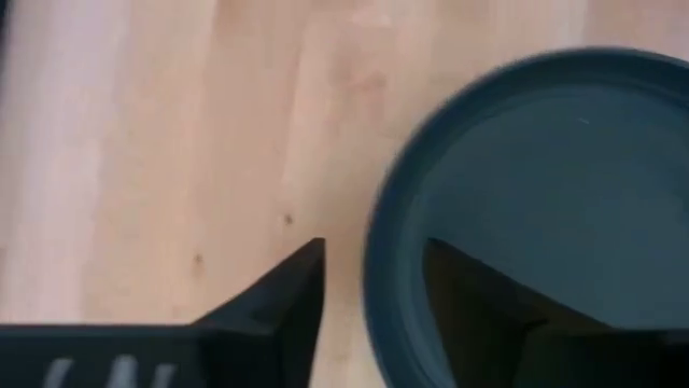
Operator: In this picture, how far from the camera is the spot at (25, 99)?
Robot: 184 millimeters
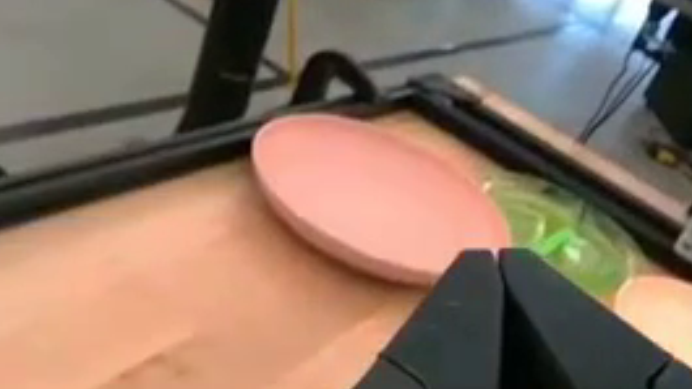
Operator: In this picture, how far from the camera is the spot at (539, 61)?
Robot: 4412 millimeters
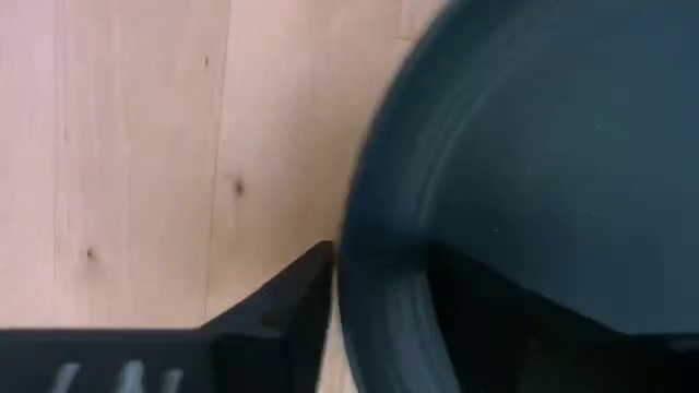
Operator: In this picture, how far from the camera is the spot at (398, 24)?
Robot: 99 millimeters
